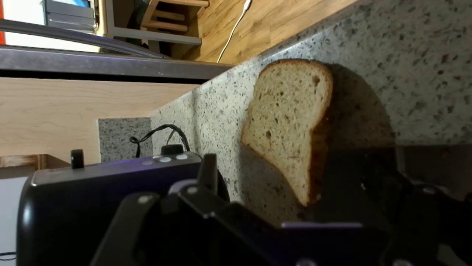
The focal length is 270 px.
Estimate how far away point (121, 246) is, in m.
0.084
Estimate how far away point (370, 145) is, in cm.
15.7
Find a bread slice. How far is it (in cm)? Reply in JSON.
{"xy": [285, 124], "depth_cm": 19.4}
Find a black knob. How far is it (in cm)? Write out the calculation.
Position in the image: (174, 149)
Edges: (161, 150), (183, 148)
Size in pixels = sqrt((183 - 161)**2 + (150 - 148)**2) = 22 px
True size ~ 2.7 cm
Depth = focal length * true size / size in pixels = 270 * 2.7 / 22 = 33.1 cm
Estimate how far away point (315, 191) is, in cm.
17.6
